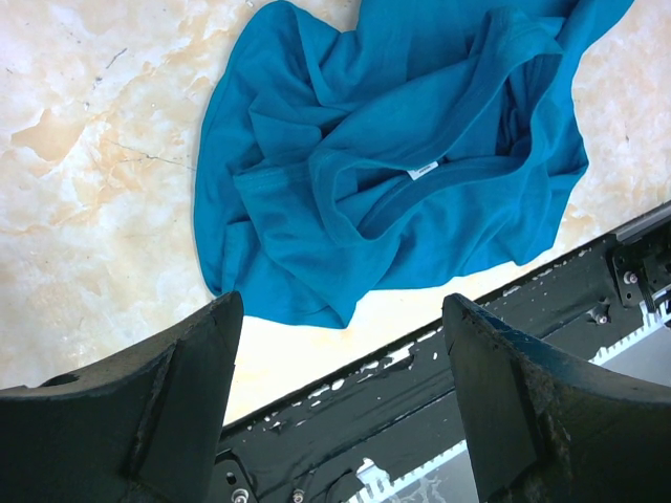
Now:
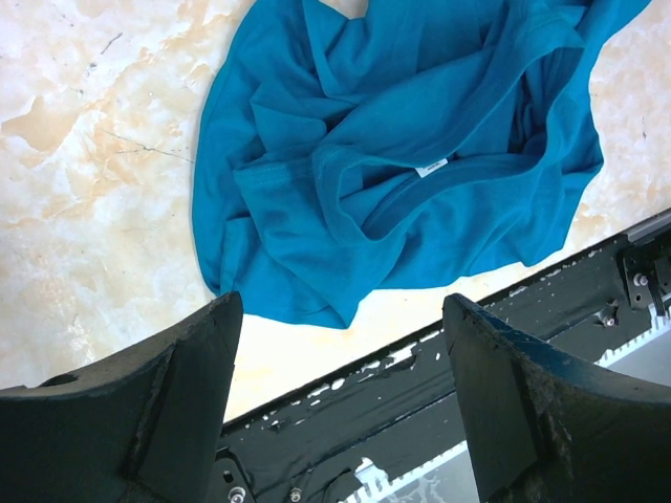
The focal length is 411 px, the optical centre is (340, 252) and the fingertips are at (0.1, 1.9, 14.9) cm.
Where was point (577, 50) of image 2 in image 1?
[555, 56]
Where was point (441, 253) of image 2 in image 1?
[435, 253]
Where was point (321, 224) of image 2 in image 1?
[319, 225]
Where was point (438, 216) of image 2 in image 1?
[431, 217]
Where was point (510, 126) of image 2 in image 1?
[496, 129]
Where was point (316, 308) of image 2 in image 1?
[315, 309]
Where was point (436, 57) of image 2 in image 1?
[425, 66]
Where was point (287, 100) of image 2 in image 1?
[284, 108]
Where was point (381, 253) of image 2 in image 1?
[376, 253]
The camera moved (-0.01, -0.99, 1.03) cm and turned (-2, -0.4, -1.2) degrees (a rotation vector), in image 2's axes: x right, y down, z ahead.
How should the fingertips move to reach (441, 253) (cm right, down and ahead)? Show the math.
Same point in image 1: (435, 253)
Lens distortion: small
With the camera's turn undone = (435, 253) rotated by (2, 0.4, 1.2) degrees = (438, 241)
Disparity in y = 241 - 253 = -12 px
Pixels from centre = 241 - 252 = -11 px
Depth = (focal length · move down - pixels from centre · move ahead) / disparity = (411 · (-0.99) - (-11) · 1.03) / (-12) = (-406.89 - (-11.33)) / (-12) = -395.56 / (-12) = 33.0 cm
Right of the camera = (x - centre x) · depth / focal length = (441 - 340) · 33.0 / 411 = 8.1 cm
Down from the camera = (y - centre y) · depth / focal length = (253 - 252) · 33.0 / 411 = 0.1 cm
From the fingertips = (right, down, depth) - fingertips = (8.1, 0.1, 33.0) - (0.1, 1.9, 14.9) = (8.0, -1.8, 18.1) cm
Between the fingers? no
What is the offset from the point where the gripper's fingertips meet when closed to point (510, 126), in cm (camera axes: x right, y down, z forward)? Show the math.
Same point in image 1: (496, 129)
Lens distortion: small, but there's too little parallax to triangulate reliably
Depth ≈ 30.0 cm
Right of the camera = (x - centre x) · depth / focal length = (510 - 340) · 30.0 / 411 = 12.4 cm
Down from the camera = (y - centre y) · depth / focal length = (126 - 252) · 30.0 / 411 = -9.2 cm
From the fingertips = (right, down, depth) - fingertips = (12.4, -9.2, 30.0) - (0.1, 1.9, 14.9) = (12.3, -11.1, 15.1) cm
Between the fingers? no
